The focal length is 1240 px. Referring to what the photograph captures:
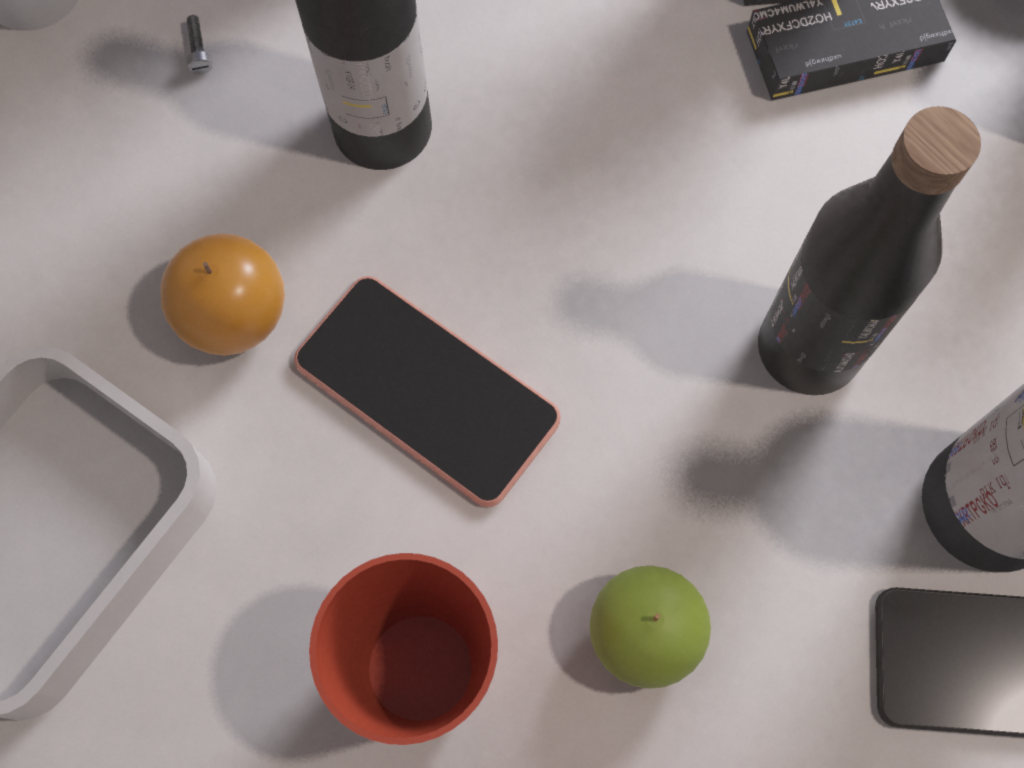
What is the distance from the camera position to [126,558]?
0.66 meters

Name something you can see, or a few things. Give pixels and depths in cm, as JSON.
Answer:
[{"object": "bottle", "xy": [867, 258], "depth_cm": 54.3}, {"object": "box", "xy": [845, 41], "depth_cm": 73.7}]

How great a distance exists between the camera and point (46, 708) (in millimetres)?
633

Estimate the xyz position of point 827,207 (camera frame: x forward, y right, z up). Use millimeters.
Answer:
(567, 145, 81)

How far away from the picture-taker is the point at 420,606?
633 mm

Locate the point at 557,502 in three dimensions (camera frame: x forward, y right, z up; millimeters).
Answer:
(673, 25, -65)

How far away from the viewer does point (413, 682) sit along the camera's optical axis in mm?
640

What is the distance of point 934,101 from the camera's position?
750 mm

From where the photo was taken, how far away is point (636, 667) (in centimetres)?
60.0

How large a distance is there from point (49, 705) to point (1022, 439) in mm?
489

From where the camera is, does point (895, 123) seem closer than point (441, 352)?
No

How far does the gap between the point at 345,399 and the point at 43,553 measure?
18.0 cm

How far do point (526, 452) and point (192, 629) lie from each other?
0.20 m

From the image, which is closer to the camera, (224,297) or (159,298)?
(224,297)

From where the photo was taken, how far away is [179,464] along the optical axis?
678 millimetres

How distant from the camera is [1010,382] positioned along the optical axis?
69.3 centimetres

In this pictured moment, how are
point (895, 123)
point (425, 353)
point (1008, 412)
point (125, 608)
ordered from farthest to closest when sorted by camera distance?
1. point (895, 123)
2. point (425, 353)
3. point (125, 608)
4. point (1008, 412)

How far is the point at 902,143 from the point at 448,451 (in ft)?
0.98
